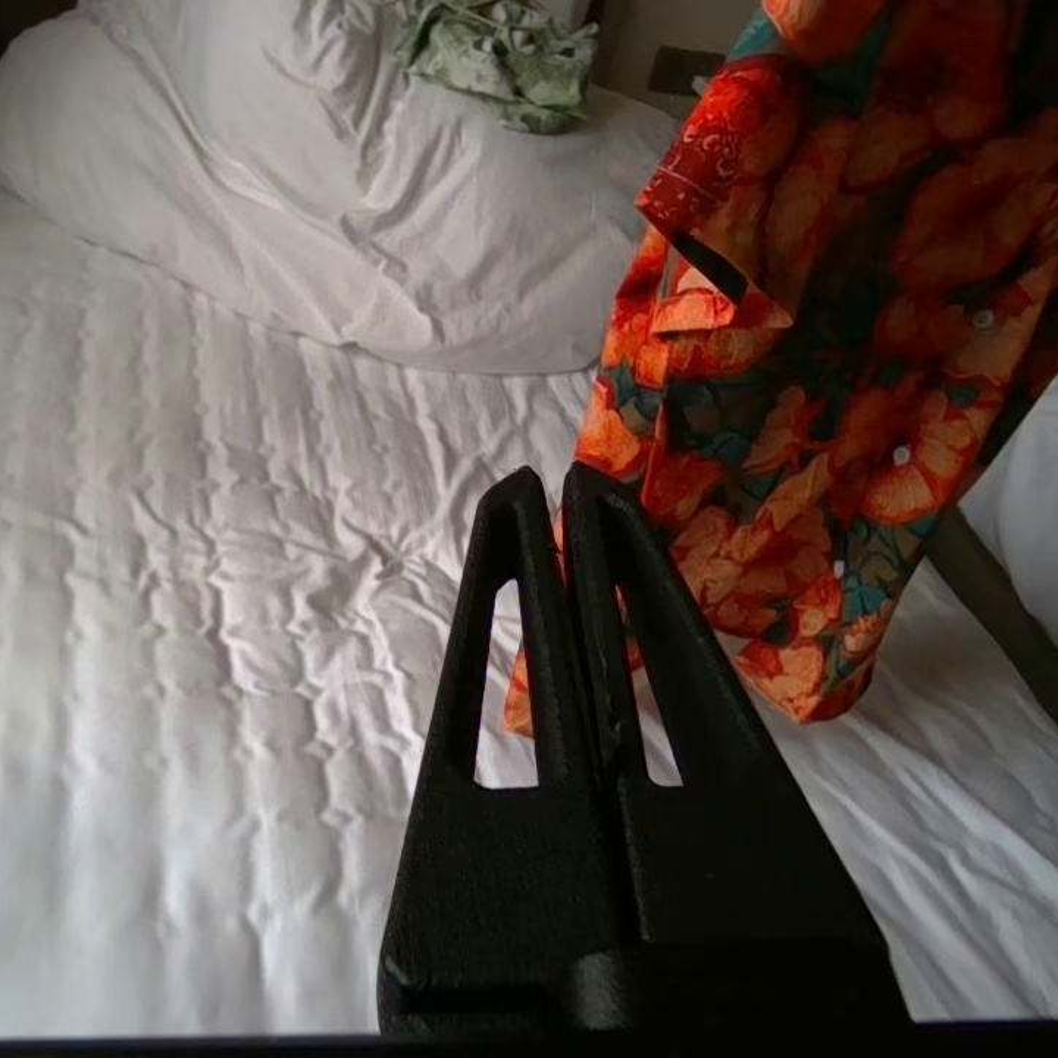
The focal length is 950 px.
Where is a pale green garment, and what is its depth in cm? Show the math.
Location: (498, 52)
Edges: (395, 42), (587, 76)
Span in the image = √((587 − 395)² + (76 − 42)²) = 195 px
Real span ≈ 23.1 cm
Distance from the camera = focal length × real span ÷ span in the image = 950 × 23.1 ÷ 195 = 112.5 cm
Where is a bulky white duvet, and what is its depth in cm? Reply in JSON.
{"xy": [293, 191], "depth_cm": 112.2}
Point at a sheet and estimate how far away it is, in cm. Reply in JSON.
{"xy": [116, 588], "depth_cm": 83.4}
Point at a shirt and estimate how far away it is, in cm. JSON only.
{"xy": [851, 293], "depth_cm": 50.1}
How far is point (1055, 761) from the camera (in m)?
0.884
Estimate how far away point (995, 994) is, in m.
0.700
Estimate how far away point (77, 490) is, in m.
0.909
